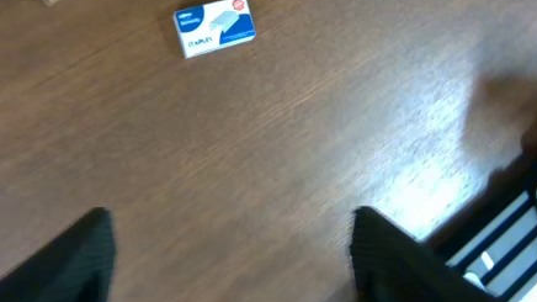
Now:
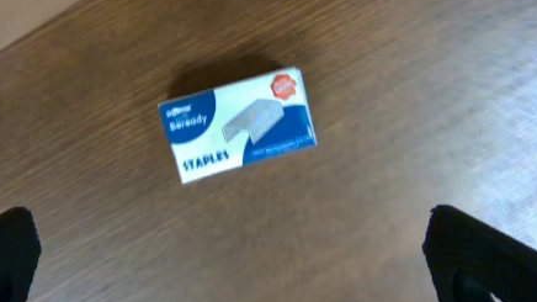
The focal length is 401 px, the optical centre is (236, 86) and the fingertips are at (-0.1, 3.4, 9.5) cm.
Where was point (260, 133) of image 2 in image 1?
[227, 27]
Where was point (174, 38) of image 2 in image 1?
out of view
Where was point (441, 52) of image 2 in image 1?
out of view
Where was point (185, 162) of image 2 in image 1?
[189, 43]
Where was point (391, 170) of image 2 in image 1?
[295, 58]
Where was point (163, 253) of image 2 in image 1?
[174, 103]
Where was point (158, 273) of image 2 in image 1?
[171, 115]
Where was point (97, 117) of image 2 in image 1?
[135, 27]
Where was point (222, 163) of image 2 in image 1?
[208, 43]
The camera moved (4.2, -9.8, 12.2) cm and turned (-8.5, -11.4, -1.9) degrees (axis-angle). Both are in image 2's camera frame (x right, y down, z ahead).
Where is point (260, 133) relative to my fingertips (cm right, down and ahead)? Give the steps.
In image 1: (227, 27)
Lens distortion: small
With the camera's turn undone = (227, 27) rotated by (8.5, 11.4, 1.9) degrees = (312, -36)
Disparity in y = -36 - 133 = -169 px
Pixels from centre = -36 - 86 = -122 px
Depth = (focal length × move down - pixels from centre × move ahead) / disparity = (401 × (-9.8) - (-122) × 12.2) / (-169) = (-3929.8 - (-1488.4)) / (-169) = -2441.4 / (-169) = 14.4 cm
Right of the camera = (x - centre x) × depth / focal length = (260 - 236) × 14.4 / 401 = 0.9 cm
Down from the camera = (y - centre y) × depth / focal length = (133 - 86) × 14.4 / 401 = 1.7 cm
From the fingertips = (right, down, depth) - fingertips = (0.9, 1.7, 14.4) - (-0.1, 3.4, 9.5) = (1.0, -1.7, 4.9) cm
If I closed now, would that point be between the fingertips? no
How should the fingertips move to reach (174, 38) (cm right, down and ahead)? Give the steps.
In image 1: out of view, so can't triangulate
Estimated depth ≈ 15.9 cm
Right of the camera = (x - centre x) × depth / focal length = (174 - 236) × 15.9 / 401 = -2.5 cm
Down from the camera = (y - centre y) × depth / focal length = (38 - 86) × 15.9 / 401 = -1.9 cm
From the fingertips = (right, down, depth) - fingertips = (-2.5, -1.9, 15.9) - (-0.1, 3.4, 9.5) = (-2.4, -5.3, 6.4) cm
If I closed now, would that point be between the fingertips? no
